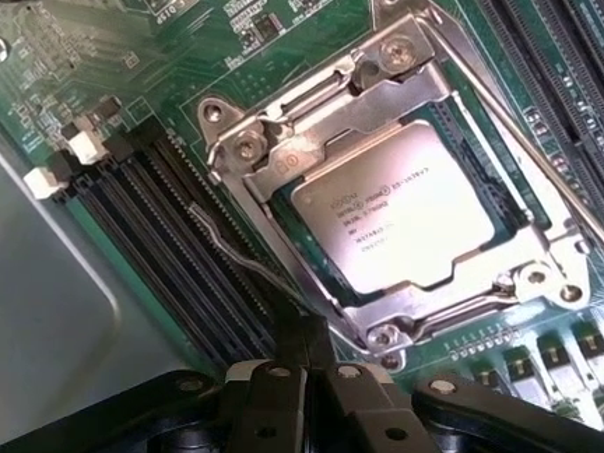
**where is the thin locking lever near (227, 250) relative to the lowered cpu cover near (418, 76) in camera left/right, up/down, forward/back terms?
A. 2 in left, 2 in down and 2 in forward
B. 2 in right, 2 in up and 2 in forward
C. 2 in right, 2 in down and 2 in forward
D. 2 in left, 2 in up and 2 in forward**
A. 2 in left, 2 in down and 2 in forward

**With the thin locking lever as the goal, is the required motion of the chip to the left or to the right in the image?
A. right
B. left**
B. left

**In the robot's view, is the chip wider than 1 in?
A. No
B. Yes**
B. Yes

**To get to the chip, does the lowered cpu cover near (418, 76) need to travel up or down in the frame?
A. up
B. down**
B. down

